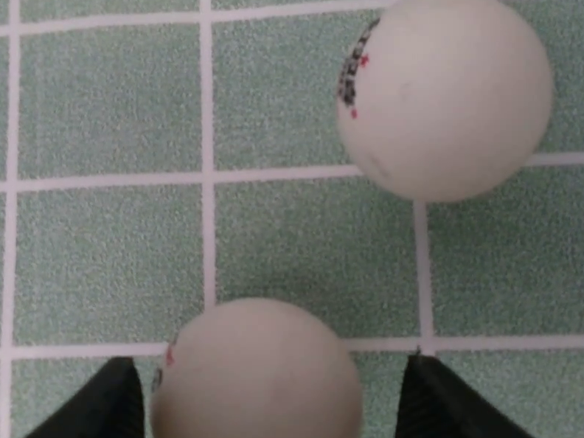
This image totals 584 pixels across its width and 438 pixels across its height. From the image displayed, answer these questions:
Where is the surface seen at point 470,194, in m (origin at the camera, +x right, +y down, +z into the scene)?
(0.034, -0.005, 0.129)

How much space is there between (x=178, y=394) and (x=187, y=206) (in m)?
0.051

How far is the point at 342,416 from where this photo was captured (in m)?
0.115

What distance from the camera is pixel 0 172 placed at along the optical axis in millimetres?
157

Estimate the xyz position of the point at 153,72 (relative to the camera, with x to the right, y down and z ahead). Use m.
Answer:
(-0.033, -0.035, 0.159)

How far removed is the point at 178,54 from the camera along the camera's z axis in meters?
0.159

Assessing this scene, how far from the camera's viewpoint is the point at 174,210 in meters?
0.152

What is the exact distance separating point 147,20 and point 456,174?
8.5cm

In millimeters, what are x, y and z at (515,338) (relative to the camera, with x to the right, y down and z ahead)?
(47, 25, 144)

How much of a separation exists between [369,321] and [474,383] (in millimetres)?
25

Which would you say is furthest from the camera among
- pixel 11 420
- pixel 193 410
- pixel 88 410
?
pixel 11 420

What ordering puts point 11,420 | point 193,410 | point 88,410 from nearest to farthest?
point 88,410
point 193,410
point 11,420

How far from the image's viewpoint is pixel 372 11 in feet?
0.520

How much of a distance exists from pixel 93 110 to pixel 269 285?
0.196 ft

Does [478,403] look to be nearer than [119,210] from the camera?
Yes

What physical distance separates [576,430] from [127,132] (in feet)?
0.386

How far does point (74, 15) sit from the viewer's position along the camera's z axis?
0.162 metres

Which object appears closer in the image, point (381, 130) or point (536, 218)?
point (381, 130)

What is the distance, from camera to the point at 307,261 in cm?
14.9

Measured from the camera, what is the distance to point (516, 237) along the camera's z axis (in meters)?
0.147

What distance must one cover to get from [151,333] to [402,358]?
5.6 centimetres

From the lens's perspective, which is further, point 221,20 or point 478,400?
point 221,20

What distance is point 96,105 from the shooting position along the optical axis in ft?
0.518
